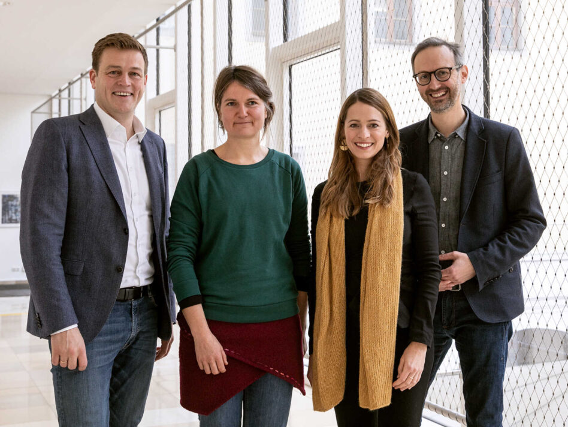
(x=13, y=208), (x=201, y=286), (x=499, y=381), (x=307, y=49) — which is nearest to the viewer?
(x=201, y=286)

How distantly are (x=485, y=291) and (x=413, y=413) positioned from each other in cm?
53

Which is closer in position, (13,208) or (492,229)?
(492,229)

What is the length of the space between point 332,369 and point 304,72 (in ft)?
10.9

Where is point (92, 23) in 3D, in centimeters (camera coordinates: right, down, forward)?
(-225, -224, 711)

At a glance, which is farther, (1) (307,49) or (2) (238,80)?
(1) (307,49)

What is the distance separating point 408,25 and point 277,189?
229 cm

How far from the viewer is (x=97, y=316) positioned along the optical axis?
1.77 metres

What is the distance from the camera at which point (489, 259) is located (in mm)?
2008

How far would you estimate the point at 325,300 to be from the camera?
1.85 meters

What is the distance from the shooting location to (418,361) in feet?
5.82

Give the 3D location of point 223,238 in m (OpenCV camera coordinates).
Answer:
(-0.18, 0.07, 1.76)

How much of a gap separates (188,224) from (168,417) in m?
2.27

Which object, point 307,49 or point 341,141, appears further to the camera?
point 307,49

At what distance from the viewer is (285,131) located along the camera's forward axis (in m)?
4.91

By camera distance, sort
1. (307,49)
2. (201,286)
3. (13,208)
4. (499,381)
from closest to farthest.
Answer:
(201,286) < (499,381) < (307,49) < (13,208)

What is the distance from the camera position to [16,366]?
5180 millimetres

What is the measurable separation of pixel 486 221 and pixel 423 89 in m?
0.53

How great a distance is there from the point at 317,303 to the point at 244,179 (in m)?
0.45

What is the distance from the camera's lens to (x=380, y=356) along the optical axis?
1.76m

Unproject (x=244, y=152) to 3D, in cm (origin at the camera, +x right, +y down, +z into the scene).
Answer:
(-12, -19, 186)

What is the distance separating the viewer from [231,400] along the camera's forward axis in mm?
1768

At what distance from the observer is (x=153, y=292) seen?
1938 millimetres
